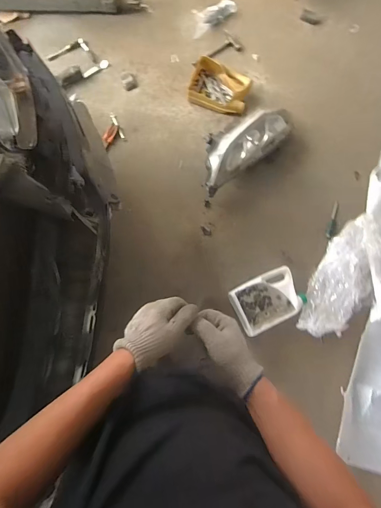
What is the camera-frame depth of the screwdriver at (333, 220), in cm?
149.3
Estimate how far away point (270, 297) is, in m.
1.317
